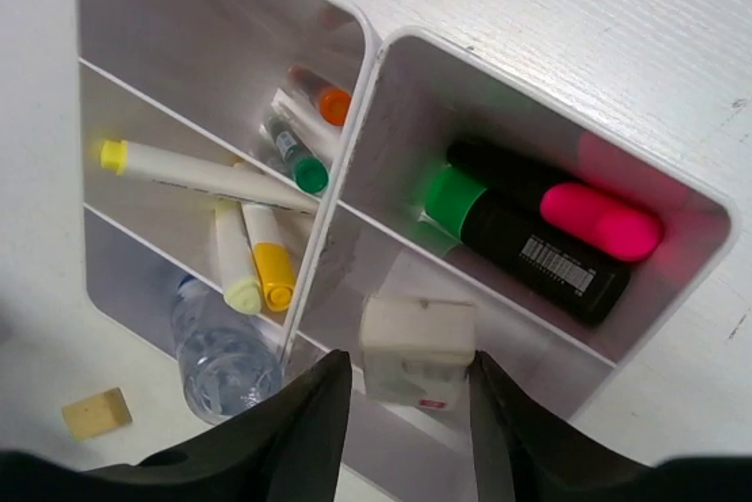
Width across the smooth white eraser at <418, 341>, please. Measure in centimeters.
2.8

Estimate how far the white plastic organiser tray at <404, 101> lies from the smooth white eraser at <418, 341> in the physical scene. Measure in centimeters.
7.2

